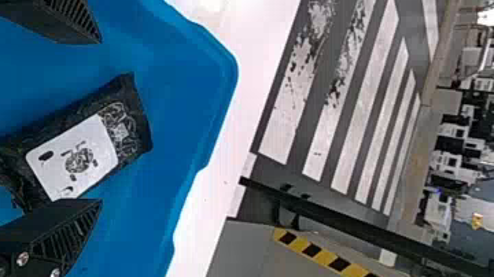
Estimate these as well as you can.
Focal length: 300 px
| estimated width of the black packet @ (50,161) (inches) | 2.8 |
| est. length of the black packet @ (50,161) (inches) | 5.2 |
